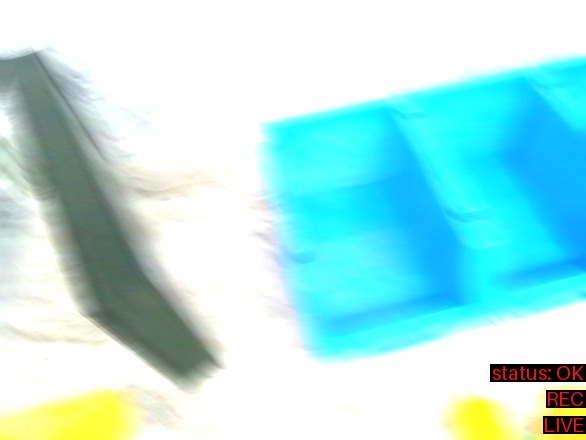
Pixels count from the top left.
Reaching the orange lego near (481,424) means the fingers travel 4.9 inches right, 7.7 inches down and 6.9 inches forward.
